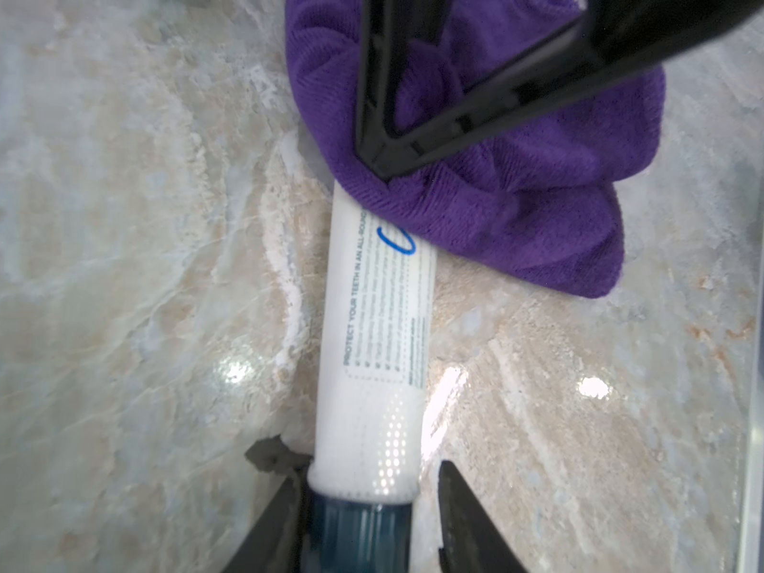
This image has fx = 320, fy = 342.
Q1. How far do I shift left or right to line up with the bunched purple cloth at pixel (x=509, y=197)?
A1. right: 4.6 cm

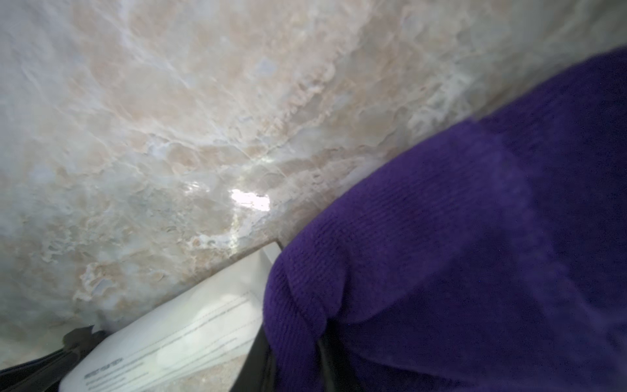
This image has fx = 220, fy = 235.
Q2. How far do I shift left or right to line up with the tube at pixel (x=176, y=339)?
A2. left: 6.4 cm

